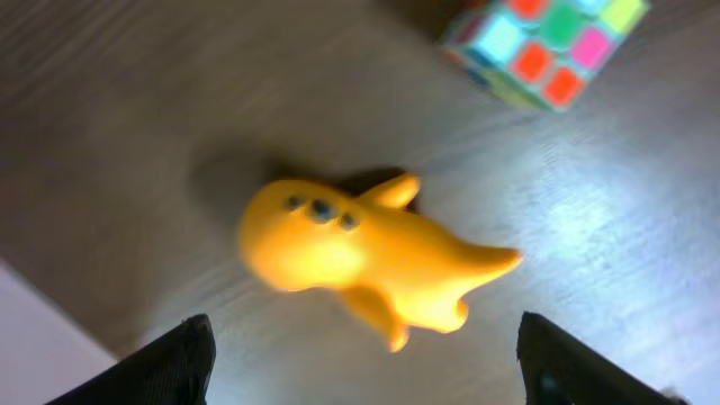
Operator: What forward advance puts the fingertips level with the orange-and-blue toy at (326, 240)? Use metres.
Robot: approximately 0.082 m
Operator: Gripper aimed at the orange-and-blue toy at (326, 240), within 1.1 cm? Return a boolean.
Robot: false
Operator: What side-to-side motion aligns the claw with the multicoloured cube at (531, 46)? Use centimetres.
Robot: right by 7.8 cm
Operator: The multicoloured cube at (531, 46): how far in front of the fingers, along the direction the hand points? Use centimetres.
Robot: approximately 10.6 cm
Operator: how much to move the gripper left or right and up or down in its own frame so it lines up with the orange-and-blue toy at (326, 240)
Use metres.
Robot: left by 0.015 m; down by 0.020 m
